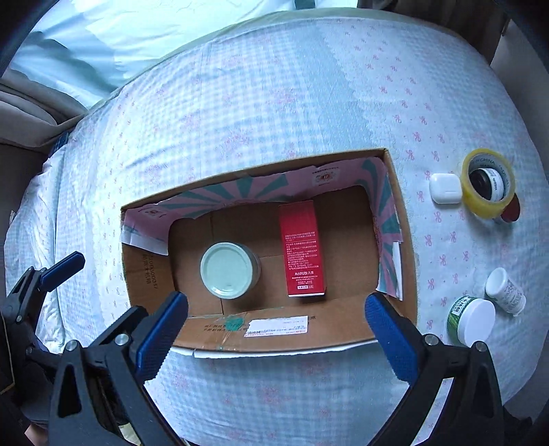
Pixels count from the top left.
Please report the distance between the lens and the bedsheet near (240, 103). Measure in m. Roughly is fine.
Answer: About 0.30 m.
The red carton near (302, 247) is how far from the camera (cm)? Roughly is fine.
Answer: I'd say 23 cm.
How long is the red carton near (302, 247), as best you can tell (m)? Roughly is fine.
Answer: close to 0.10 m
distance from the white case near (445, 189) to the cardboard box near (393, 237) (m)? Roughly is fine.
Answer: approx 0.14 m
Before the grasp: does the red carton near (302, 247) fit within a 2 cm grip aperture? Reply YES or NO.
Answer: NO
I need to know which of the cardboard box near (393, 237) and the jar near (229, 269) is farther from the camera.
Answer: The jar is deeper.
